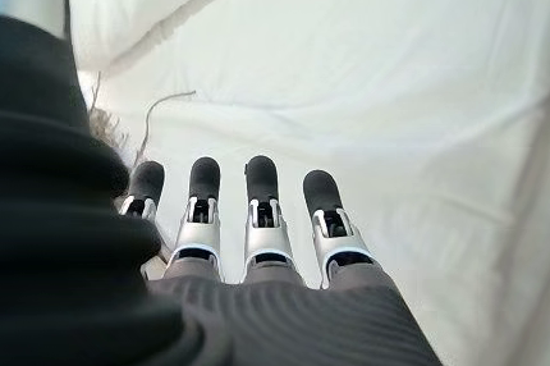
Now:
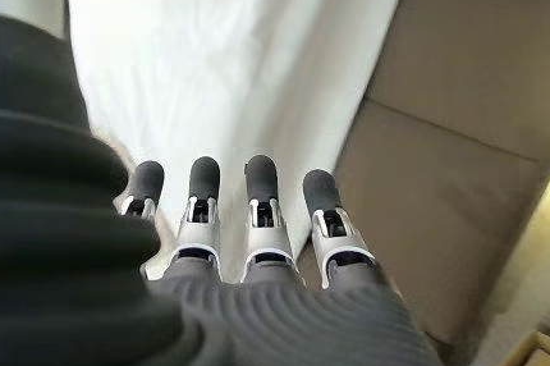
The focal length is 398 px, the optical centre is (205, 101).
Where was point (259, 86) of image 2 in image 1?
[482, 319]
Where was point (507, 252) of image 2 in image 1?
out of view
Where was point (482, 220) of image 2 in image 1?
out of view
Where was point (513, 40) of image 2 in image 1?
out of view
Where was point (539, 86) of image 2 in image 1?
out of view
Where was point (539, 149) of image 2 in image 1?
out of view
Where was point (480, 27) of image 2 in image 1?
out of view
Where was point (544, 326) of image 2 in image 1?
out of view
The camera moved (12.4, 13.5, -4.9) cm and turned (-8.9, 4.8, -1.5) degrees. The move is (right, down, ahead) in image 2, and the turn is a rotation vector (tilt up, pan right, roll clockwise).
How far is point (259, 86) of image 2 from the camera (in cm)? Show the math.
In image 1: (482, 319)
Lens distortion: too large to triangulate
Depth by eye ≈ 40.0 cm
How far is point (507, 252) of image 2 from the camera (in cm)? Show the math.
In image 1: out of view, so can't triangulate
Depth by eye ≈ 36.5 cm
